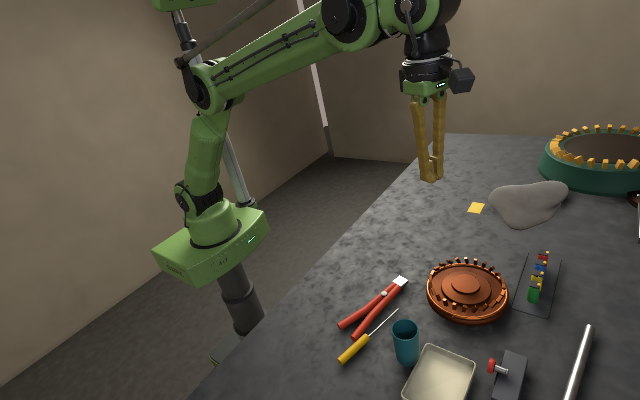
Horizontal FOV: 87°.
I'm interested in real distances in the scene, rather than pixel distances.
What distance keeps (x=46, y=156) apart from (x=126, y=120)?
0.57 metres

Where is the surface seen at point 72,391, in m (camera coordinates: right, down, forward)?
(-1.507, 1.166, 2.073)

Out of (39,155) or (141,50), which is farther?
(141,50)

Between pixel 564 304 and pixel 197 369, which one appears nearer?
pixel 564 304

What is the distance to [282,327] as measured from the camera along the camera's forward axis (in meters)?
1.10

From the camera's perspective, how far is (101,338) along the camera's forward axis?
241.6 centimetres

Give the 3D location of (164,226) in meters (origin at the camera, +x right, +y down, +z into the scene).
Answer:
(-1.342, 0.229, 2.939)

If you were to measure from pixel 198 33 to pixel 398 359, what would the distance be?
3.01 meters

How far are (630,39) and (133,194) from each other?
146.29 inches

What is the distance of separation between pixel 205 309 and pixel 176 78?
1.87m

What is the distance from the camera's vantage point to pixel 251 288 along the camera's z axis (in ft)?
4.86

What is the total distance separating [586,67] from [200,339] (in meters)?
3.31

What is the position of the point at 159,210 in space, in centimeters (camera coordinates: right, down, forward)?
(-135.9, 8.9, 288.2)

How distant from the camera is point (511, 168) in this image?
1.65m

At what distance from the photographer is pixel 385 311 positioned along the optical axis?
1.07 meters

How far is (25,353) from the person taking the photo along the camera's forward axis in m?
2.30

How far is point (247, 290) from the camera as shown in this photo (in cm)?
146.7

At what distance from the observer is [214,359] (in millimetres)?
1759

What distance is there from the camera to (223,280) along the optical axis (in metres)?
1.39

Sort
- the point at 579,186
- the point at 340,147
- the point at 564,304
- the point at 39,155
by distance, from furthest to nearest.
the point at 340,147
the point at 39,155
the point at 579,186
the point at 564,304

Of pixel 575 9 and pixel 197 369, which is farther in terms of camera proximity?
pixel 575 9

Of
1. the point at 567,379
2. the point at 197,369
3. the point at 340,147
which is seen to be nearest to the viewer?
the point at 567,379

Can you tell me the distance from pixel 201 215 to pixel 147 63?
2.03 m
